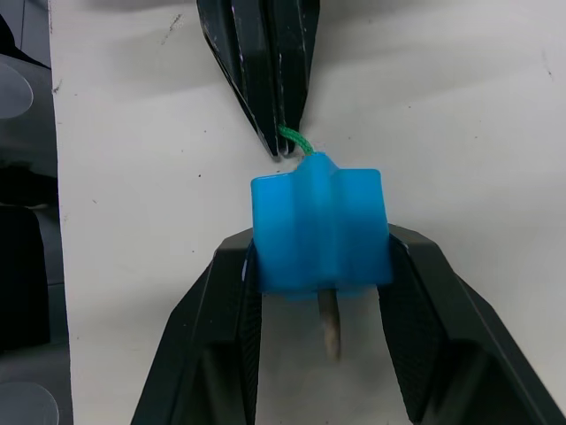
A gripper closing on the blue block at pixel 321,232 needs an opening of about 3.1cm.
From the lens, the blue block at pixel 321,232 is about 7.2cm away.
